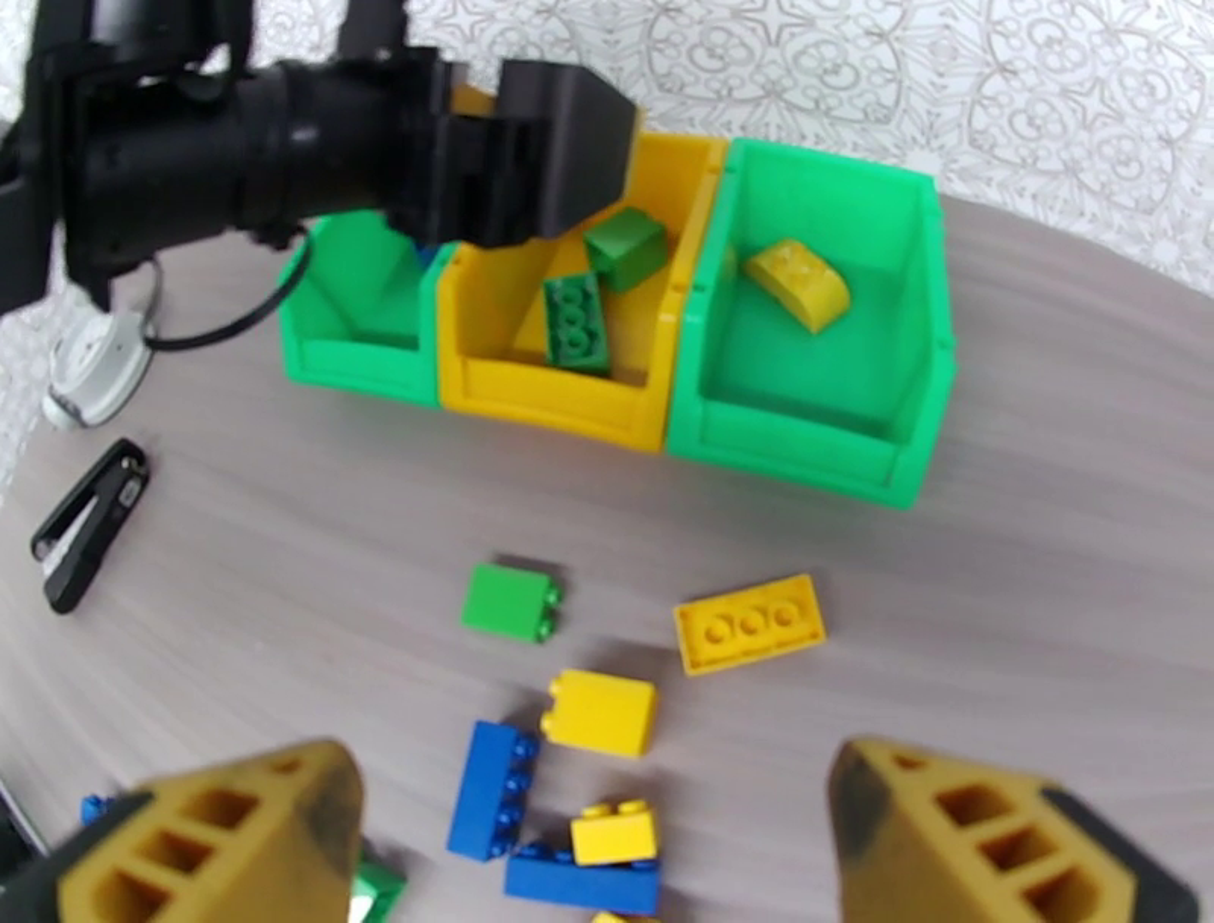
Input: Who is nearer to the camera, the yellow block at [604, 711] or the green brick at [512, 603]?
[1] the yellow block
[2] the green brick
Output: [1]
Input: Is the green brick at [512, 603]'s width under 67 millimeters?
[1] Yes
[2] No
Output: [1]
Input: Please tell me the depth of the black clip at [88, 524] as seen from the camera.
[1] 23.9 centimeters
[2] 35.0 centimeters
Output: [2]
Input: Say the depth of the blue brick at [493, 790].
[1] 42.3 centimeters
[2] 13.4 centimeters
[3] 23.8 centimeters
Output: [3]
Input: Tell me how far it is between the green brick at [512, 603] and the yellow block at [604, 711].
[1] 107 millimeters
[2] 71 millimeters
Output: [2]
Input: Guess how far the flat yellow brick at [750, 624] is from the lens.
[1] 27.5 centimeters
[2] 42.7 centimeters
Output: [1]
